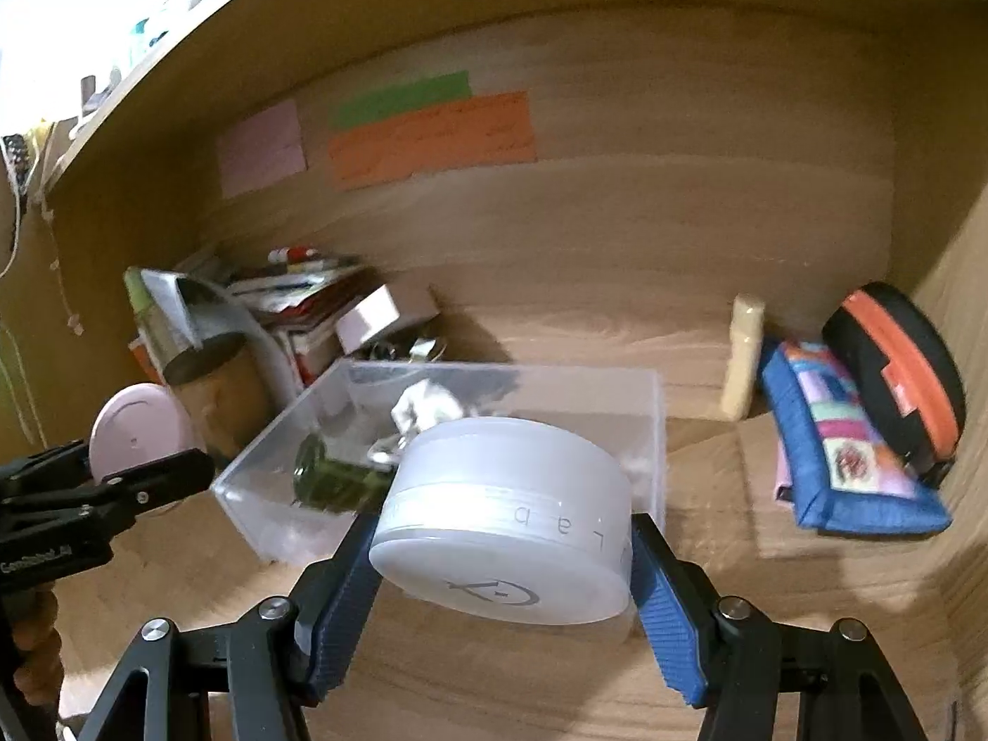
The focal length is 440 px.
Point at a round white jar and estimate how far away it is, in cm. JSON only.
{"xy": [508, 508], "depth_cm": 8.3}
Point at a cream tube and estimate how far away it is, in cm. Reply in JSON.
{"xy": [745, 357], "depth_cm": 30.0}
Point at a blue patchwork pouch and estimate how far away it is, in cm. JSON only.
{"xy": [852, 460], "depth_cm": 19.4}
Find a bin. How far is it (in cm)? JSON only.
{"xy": [283, 439], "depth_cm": 28.6}
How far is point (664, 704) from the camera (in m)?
0.166
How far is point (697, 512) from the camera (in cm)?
26.5
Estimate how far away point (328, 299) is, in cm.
37.2
